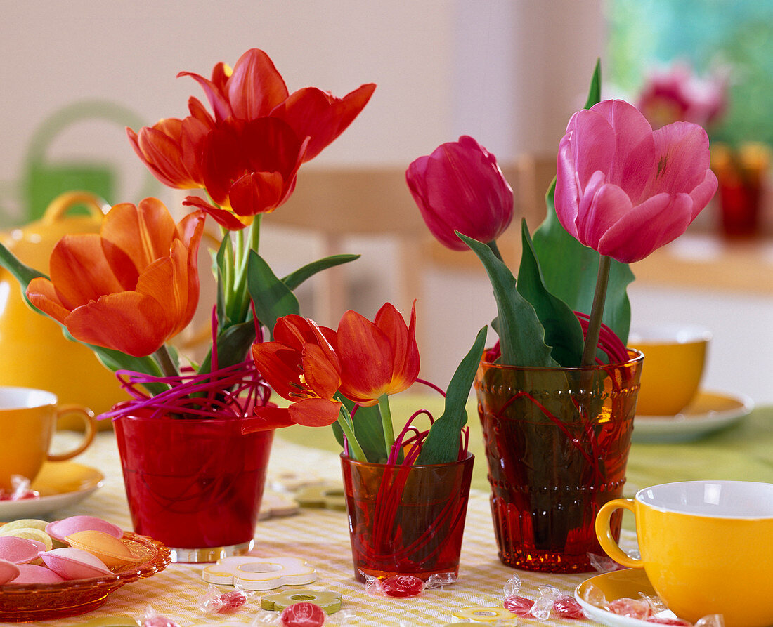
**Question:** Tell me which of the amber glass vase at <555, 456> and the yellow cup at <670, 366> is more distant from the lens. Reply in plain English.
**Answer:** The yellow cup is further.

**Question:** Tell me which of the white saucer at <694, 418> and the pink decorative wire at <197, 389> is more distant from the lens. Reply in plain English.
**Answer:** The white saucer is further.

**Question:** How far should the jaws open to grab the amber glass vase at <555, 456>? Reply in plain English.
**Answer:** Approximately 2.7 in.

